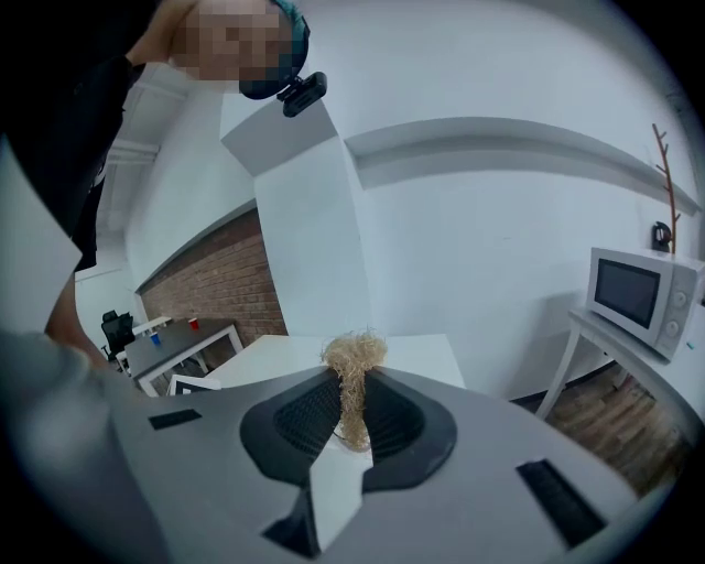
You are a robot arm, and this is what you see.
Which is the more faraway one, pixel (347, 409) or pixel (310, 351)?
pixel (310, 351)
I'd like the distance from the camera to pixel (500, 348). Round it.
0.63 metres
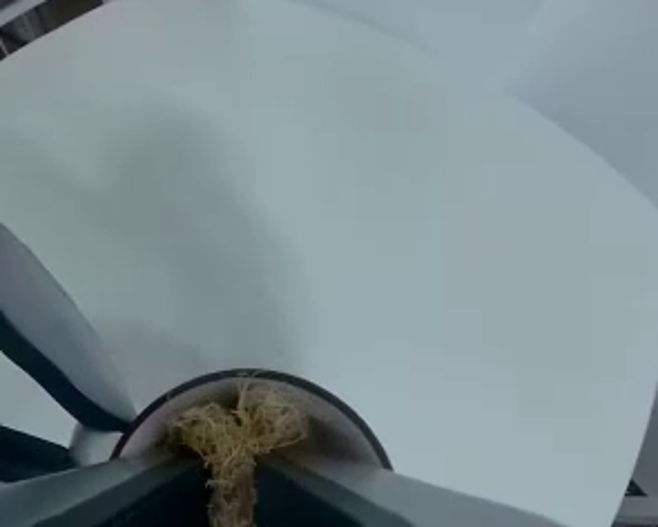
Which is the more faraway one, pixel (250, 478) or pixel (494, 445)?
pixel (494, 445)
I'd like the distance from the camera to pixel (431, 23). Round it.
0.36 metres
